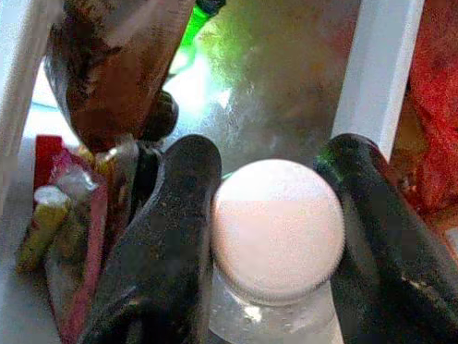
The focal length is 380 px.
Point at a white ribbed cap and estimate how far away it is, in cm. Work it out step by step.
Location: (277, 222)
Edge pixels: (277, 160), (277, 303)
Size in the image = 303 - 160 = 143 px
Physical size: about 2.8 cm
Depth = focal length * physical size / size in the image = 380 * 2.8 / 143 = 7.4 cm
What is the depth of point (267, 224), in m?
0.074
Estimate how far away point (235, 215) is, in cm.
7.5
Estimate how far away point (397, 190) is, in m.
0.076
